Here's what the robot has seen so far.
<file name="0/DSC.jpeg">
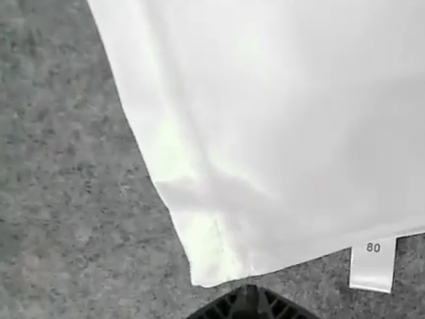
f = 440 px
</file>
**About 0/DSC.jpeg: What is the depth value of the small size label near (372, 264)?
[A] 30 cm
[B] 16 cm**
B

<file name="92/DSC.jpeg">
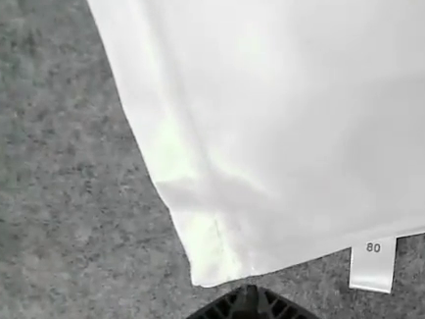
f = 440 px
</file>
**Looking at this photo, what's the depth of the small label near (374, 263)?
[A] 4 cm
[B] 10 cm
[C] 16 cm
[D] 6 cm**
C

